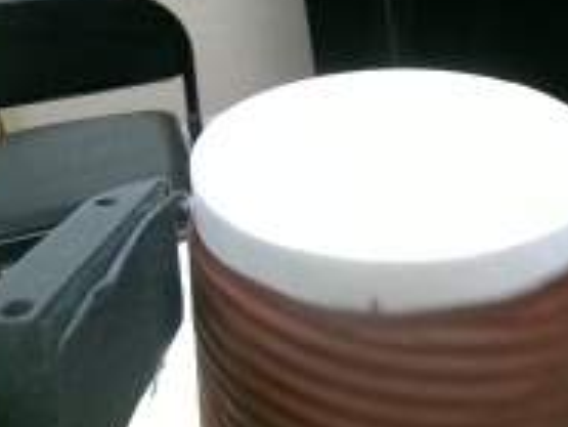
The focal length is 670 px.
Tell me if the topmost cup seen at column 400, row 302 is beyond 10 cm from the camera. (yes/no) No.
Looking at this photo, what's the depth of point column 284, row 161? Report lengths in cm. 10.7 cm, roughly.
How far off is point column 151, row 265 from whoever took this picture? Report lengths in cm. The depth is 9.3 cm.
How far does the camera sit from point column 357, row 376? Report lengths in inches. Roughly 3.5 in.
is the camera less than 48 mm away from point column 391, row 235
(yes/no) No.
